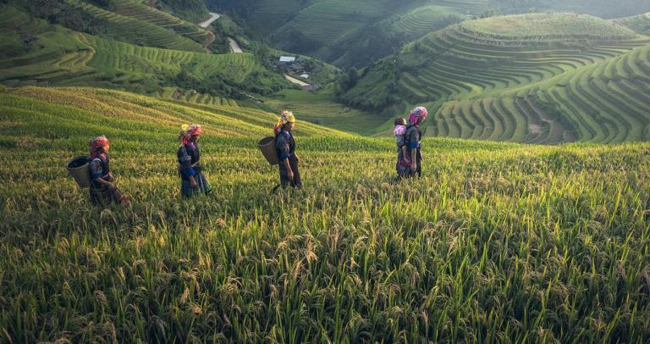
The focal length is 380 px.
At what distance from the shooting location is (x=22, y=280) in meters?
3.32

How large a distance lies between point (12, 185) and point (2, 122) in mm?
10995

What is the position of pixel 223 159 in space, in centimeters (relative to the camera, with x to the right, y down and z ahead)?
(-367, -44, 1384)

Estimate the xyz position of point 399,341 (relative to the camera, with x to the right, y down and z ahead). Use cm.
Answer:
(50, 115, 262)

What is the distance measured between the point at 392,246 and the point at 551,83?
70.7 m

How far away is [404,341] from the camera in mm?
2584

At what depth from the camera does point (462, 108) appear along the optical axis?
63.2 meters

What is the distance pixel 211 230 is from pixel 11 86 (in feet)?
192

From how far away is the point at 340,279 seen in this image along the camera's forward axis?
3.23 meters

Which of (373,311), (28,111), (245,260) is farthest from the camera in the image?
(28,111)

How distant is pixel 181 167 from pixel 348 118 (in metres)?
71.1

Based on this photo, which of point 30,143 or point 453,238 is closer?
point 453,238

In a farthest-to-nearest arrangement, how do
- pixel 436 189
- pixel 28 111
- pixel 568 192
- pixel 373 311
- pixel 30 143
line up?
pixel 28 111, pixel 30 143, pixel 436 189, pixel 568 192, pixel 373 311

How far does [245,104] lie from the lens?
6456cm

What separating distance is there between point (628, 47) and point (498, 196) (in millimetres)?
97852

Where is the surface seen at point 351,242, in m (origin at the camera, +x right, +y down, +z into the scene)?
(0.26, 0.69, 3.78)

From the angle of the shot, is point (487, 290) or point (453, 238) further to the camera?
point (453, 238)

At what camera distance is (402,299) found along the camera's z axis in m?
3.12

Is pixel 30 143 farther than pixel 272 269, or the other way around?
pixel 30 143

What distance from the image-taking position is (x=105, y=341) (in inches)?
99.0

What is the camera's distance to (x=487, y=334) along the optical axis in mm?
2645

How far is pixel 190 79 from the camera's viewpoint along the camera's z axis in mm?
69125

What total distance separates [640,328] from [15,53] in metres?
76.4
